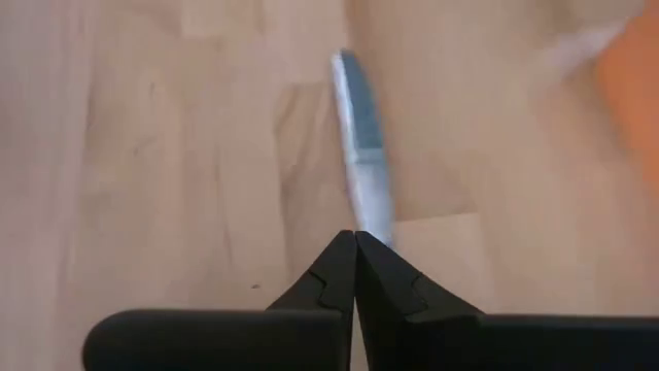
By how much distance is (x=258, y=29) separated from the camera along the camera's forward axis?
0.192 m

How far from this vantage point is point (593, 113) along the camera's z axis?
7.31 inches

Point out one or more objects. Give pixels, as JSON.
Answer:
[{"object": "knife", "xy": [362, 166]}]

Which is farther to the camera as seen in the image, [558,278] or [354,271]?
[558,278]

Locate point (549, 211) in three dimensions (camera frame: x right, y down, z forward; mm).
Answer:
(113, 12, 167)

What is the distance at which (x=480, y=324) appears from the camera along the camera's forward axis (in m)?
0.036

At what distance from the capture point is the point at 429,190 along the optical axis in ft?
0.548

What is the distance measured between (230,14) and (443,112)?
0.135 m

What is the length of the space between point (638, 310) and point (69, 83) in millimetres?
304

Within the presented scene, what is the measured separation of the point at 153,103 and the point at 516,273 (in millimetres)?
200

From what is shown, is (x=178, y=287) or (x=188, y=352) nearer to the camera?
(x=188, y=352)

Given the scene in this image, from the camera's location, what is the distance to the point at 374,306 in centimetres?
7.6

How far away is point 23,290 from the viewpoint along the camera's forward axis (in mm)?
143

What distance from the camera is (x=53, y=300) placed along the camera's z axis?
143 mm

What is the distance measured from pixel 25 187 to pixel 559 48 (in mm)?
299

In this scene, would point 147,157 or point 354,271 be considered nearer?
point 354,271

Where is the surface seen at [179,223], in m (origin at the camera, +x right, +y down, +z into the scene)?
(-0.069, 0.017, 0.156)

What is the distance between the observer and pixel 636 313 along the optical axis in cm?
15.4
